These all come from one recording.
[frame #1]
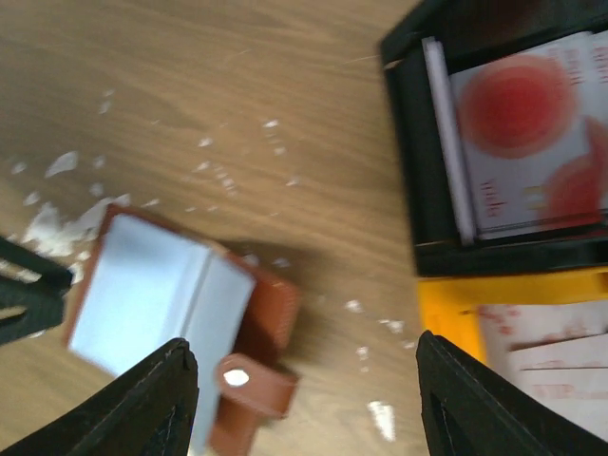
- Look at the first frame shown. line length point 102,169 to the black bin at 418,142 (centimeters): 21
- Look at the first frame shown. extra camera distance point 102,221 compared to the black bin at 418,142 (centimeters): 8
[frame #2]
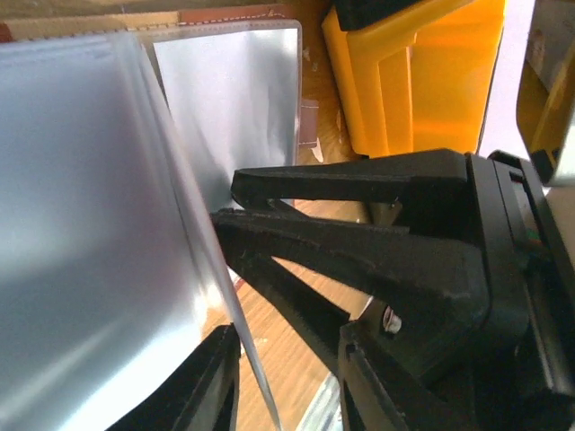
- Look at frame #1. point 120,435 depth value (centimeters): 6
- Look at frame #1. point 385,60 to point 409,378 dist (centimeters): 17
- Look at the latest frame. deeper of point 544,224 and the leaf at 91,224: point 544,224
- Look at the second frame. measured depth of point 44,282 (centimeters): 7
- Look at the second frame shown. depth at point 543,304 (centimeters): 9
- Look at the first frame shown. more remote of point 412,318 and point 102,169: point 102,169
